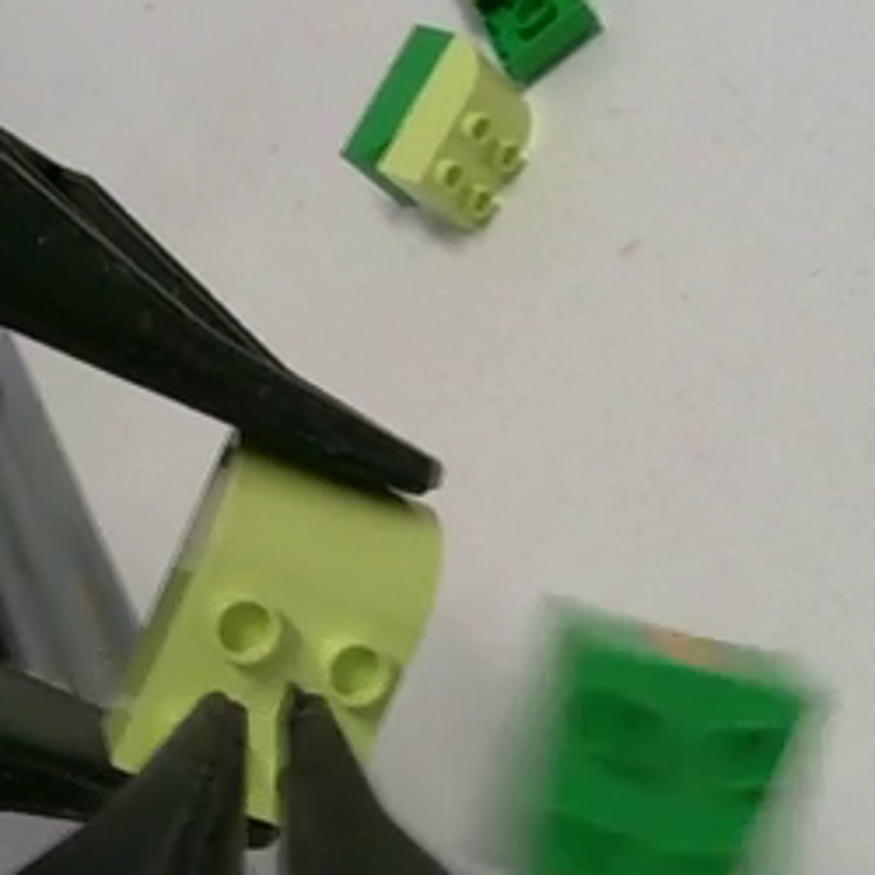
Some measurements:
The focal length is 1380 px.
If you read the image row by row starting at the top edge, which of the dark green lego at pixel x=666, y=729 or the pale yellow-green lego at pixel x=449, y=159 comes up first?
the pale yellow-green lego
From the camera's own point of view, is the dark green lego at pixel x=666, y=729 toward its right or left?
right
Which direction of camera yaw, left or right, would bring the dark green lego at pixel x=666, y=729 closer to the middle of the image?
right
